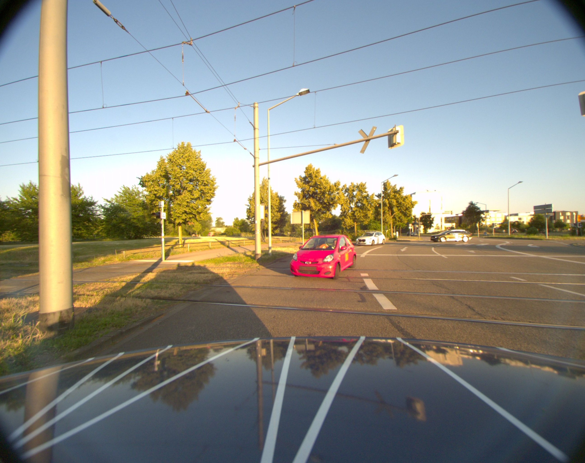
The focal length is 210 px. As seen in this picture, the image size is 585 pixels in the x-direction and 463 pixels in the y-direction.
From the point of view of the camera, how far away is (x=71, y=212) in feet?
111

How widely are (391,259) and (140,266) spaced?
1400 centimetres

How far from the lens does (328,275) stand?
6.54 meters

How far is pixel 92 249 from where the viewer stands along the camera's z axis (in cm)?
1961

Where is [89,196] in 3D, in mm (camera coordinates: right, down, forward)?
(-33710, -6105, 33827)

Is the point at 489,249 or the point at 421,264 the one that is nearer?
the point at 421,264

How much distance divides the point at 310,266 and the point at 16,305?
7.66m

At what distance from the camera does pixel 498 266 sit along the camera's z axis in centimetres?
878

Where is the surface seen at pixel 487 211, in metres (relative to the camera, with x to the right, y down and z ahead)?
(57.95, -6.83, 61.55)

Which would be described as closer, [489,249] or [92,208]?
[489,249]

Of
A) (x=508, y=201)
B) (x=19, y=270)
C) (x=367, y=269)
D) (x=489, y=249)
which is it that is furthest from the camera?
(x=508, y=201)

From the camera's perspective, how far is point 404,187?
34.4 meters

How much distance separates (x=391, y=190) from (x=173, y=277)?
34870mm

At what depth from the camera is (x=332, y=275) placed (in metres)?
6.51

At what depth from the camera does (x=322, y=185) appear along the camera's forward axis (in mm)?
22212

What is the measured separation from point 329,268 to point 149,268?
31.8 ft

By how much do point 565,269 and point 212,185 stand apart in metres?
21.9

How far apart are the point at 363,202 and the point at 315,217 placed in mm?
9804

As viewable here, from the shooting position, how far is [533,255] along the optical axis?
11.8 m

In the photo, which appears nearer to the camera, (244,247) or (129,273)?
(129,273)

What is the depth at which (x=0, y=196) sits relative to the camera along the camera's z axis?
3024 centimetres

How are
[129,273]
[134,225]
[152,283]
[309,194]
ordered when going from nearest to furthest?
1. [152,283]
2. [129,273]
3. [309,194]
4. [134,225]

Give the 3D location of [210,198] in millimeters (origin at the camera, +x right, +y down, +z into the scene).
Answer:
(-7587, -3173, 18625)
